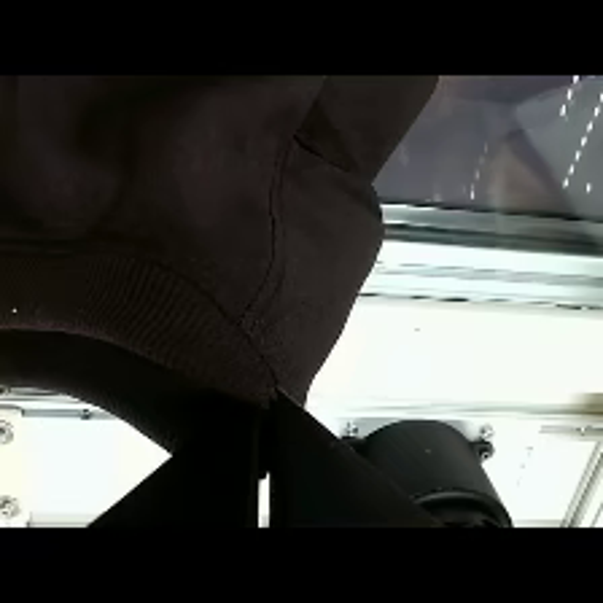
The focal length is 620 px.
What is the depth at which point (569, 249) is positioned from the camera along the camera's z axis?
1.312 feet

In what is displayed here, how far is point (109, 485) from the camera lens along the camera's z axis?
47.3 cm

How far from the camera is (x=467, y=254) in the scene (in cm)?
39.7

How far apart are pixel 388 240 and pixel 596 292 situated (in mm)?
150

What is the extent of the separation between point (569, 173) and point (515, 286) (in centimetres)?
7.7

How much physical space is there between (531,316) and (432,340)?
0.226 ft

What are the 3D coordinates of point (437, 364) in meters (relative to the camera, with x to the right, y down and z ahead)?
(0.124, 0.021, 0.436)

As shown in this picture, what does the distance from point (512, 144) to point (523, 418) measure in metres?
0.208

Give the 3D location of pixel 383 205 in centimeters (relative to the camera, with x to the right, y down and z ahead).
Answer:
(7.4, -7.9, 37.7)

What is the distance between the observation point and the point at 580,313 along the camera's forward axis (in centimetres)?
42.3

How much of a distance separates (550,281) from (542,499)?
0.668ft

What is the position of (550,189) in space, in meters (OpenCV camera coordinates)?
(0.177, -0.089, 0.381)

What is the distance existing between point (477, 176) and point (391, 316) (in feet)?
0.338

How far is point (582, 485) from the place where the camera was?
50.7cm

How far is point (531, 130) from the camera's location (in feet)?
1.187

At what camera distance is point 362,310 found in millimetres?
412

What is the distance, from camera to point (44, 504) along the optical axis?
0.477 meters

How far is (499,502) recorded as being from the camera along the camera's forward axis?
394mm
